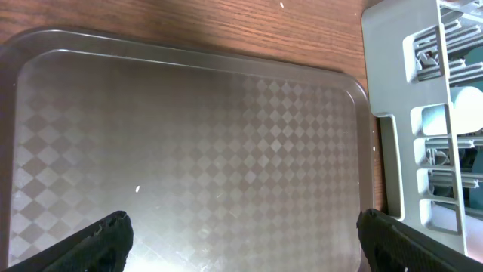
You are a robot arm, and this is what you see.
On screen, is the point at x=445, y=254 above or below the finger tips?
below
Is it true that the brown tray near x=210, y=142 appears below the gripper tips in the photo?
no
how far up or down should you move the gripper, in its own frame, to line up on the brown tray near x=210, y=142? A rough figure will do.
down 5 centimeters
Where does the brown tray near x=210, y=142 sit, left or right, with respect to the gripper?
left
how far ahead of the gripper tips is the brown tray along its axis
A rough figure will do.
~16 centimeters
